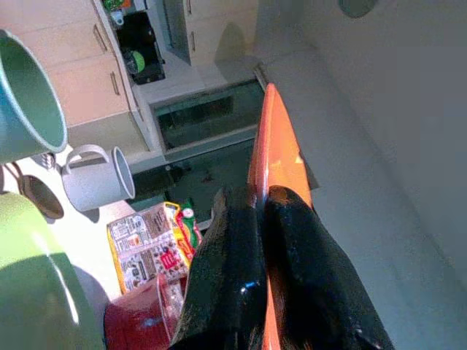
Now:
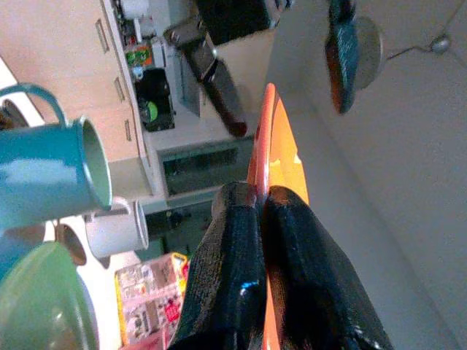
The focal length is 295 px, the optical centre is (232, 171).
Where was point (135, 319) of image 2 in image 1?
[132, 268]
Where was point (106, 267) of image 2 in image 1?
[94, 220]
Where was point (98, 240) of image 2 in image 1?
[77, 192]
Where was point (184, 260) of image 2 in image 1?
[177, 208]
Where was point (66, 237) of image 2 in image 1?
[33, 189]
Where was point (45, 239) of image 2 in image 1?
[4, 190]
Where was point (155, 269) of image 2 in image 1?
[147, 219]
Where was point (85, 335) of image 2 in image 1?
[68, 288]
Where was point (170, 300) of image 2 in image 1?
[165, 249]
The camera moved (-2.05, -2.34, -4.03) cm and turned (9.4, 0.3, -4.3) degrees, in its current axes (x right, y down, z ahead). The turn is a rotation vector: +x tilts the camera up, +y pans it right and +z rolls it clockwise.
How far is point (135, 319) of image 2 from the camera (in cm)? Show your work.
Same point in image 1: (132, 268)
Lens distortion: small
Without the rotation = (132, 268) rotated by (-9.4, -0.3, 4.3) degrees = (114, 317)
Disparity in x = 114 - 135 = -21 px
Pixels from centre = 114 - 232 = -118 px
Depth = (focal length · move right - pixels from centre · move ahead) / disparity = (295 · (-2.05) - (-118) · (-4.03)) / (-21) = (-604.75 - 475.54) / (-21) = -1080.29 / (-21) = 51.4 cm
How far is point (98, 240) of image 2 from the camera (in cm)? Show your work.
Same point in image 1: (77, 192)
Lens distortion: small
Without the rotation = (77, 192) rotated by (-9.4, -0.3, 4.3) degrees = (69, 230)
Disparity in x = 69 - 98 = -29 px
Pixels from centre = 69 - 232 = -163 px
Depth = (focal length · move right - pixels from centre · move ahead) / disparity = (295 · (-2.05) - (-163) · (-4.03)) / (-29) = (-604.75 - 656.89) / (-29) = -1261.64 / (-29) = 43.5 cm
